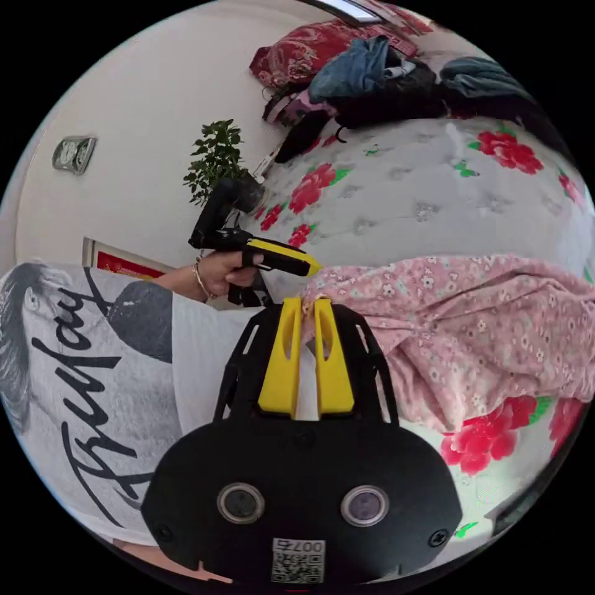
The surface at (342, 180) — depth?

That's 37.7 cm.

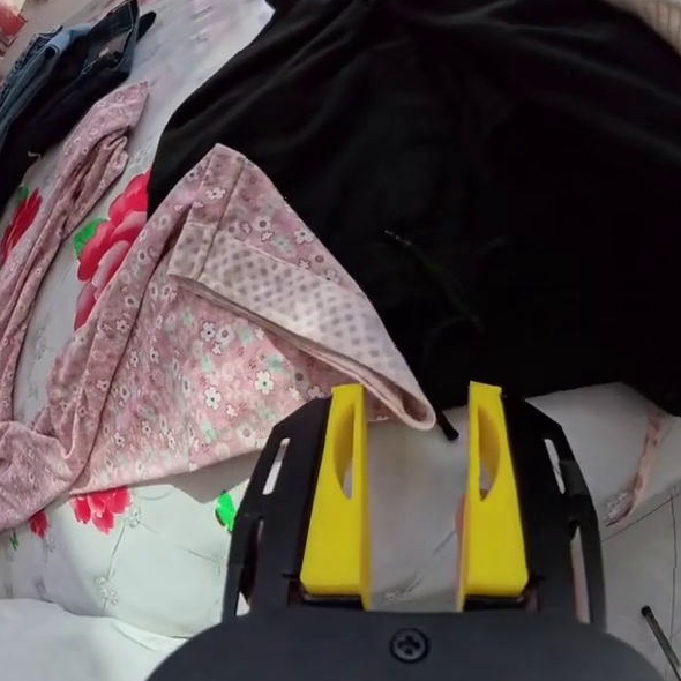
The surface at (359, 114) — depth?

That's 22.7 cm.

